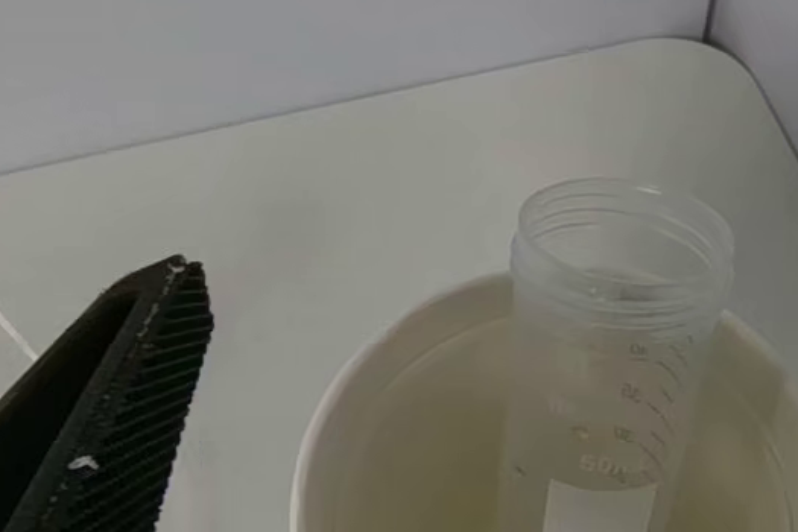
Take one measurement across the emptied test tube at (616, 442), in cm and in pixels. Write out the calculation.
Actual span: about 2.8 cm
Edges: (505, 436), (686, 446)
Span in the image = sqrt((686 - 505)^2 + (446 - 436)^2) = 181 px
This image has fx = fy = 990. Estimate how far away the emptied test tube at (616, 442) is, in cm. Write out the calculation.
Distance = focal length * actual span / span in the image = 990 * 2.8 / 181 = 15.3 cm
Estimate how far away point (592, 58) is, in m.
0.310
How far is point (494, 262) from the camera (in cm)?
27.1
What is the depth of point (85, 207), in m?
0.286
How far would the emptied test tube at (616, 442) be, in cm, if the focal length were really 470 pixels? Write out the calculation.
Distance = focal length * actual span / span in the image = 470 * 2.8 / 181 = 7.3 cm
